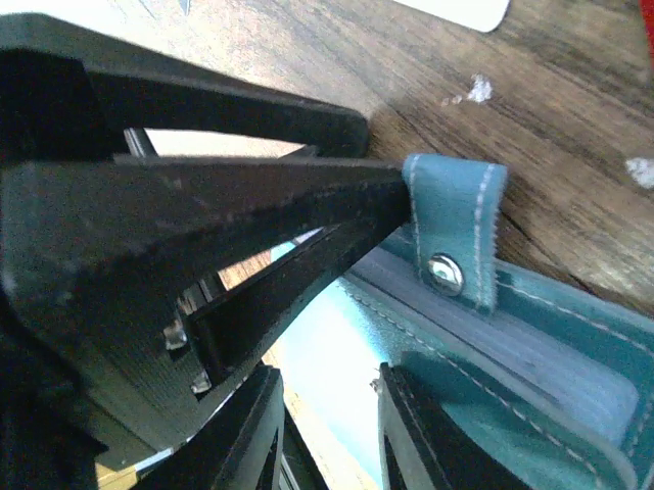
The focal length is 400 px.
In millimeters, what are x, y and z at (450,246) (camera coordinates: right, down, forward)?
(26, 0, 83)

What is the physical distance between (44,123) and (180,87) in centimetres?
2.6

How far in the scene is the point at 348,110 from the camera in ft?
0.339

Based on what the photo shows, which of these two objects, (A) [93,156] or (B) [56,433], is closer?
(B) [56,433]

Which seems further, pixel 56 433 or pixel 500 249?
pixel 500 249

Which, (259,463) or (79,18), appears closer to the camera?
(259,463)

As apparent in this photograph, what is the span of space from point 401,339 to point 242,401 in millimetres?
36

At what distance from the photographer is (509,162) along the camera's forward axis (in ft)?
0.256

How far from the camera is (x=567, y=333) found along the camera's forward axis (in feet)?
0.232

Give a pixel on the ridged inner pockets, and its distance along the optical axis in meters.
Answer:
(511, 357), 0.072 meters

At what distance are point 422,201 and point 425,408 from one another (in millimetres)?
41

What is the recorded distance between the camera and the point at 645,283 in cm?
6.3

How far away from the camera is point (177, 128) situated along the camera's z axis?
0.085 meters

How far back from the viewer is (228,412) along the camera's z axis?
6.9cm

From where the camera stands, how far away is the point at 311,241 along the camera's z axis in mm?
94

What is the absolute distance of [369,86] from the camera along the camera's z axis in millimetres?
107

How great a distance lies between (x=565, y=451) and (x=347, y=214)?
54mm

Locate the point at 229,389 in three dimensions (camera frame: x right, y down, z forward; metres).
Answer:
(-0.021, 0.031, 0.086)
